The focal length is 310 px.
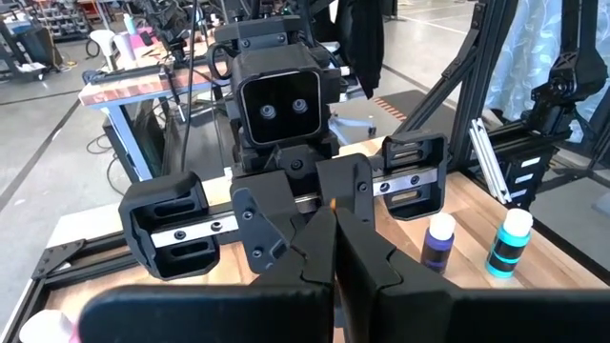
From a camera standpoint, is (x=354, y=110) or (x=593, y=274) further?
(x=354, y=110)

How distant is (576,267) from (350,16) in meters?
1.764

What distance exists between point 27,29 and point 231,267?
6068 millimetres

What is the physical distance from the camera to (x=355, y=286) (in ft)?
0.252

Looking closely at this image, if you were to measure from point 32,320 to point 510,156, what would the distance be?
75.4 cm

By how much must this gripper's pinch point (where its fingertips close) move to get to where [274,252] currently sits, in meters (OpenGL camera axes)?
(-0.028, -0.024, -0.059)

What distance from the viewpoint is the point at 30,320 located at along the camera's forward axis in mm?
240

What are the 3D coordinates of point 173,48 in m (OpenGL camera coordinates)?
(-0.598, 0.567, -1.376)

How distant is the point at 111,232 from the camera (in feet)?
1.710

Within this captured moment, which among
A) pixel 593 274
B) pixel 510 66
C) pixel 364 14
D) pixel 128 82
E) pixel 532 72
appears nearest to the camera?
pixel 593 274

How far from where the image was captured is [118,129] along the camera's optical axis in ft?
4.475

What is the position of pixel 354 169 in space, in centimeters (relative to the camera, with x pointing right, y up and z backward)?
(2.5, 0.3, -16.3)

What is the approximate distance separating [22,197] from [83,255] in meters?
2.470

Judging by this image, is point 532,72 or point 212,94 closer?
point 532,72

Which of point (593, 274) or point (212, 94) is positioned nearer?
point (593, 274)

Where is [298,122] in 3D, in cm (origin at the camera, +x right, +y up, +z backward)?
(-0.5, 3.1, -18.3)

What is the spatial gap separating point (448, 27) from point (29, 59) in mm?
6405

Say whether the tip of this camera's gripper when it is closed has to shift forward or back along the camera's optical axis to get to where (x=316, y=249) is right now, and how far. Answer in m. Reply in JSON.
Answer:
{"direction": "back", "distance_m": 0.036}

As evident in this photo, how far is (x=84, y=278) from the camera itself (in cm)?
46.8

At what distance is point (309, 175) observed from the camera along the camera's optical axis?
182mm

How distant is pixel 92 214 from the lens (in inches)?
23.20

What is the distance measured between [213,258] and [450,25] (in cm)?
566.7

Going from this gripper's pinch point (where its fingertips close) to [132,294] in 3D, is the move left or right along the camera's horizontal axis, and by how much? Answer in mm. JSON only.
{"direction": "left", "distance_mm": 30}

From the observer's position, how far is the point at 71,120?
3344mm

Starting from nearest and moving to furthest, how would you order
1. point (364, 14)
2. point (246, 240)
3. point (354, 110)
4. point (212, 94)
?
point (246, 240) < point (364, 14) < point (212, 94) < point (354, 110)

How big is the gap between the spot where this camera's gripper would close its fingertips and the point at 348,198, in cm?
4.8

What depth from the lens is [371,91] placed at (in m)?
2.105
